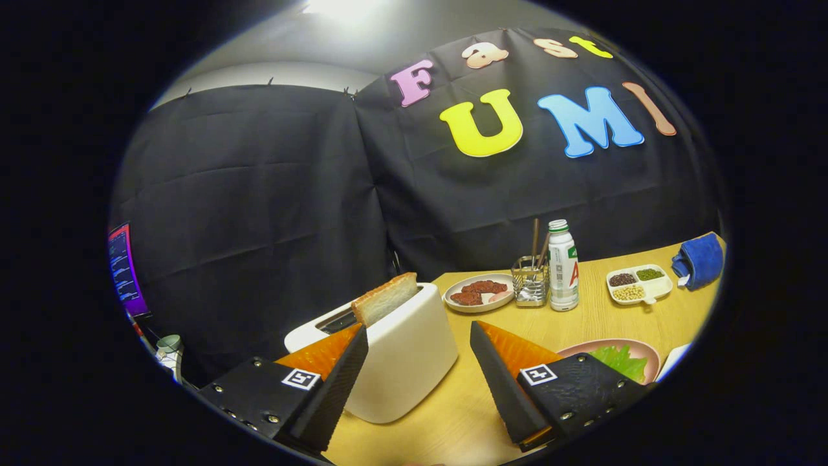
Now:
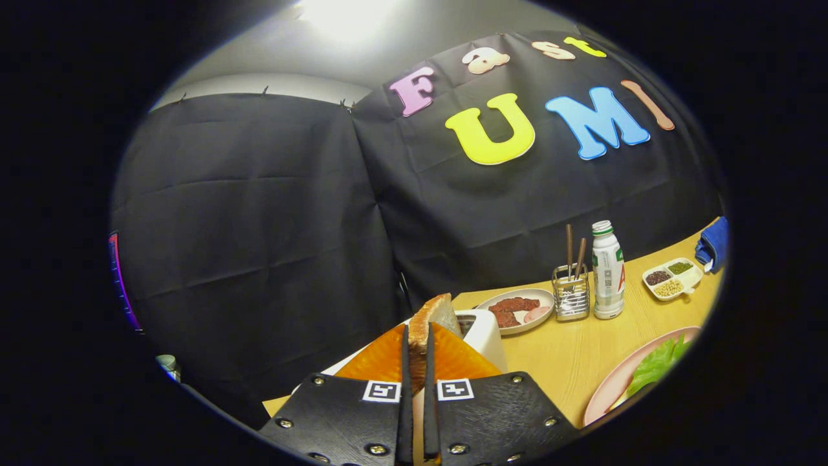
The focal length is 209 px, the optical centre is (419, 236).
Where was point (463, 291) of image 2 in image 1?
[447, 271]
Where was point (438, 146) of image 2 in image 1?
[432, 137]
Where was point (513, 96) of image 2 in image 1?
[506, 91]
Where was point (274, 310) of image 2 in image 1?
[278, 282]
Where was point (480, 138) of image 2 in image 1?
[471, 131]
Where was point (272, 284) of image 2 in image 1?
[277, 259]
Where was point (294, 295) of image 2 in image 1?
[296, 269]
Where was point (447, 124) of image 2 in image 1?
[442, 116]
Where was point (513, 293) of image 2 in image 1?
[485, 276]
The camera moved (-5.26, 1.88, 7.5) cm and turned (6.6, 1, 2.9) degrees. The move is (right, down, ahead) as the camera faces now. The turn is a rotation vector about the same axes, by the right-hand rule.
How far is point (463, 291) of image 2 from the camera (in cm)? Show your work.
Same point in image 1: (447, 271)
Lens distortion: too large to triangulate
Estimated depth ≈ 73.1 cm
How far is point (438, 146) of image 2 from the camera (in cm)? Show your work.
Same point in image 1: (432, 137)
Lens distortion: too large to triangulate
Estimated depth ≈ 70.0 cm
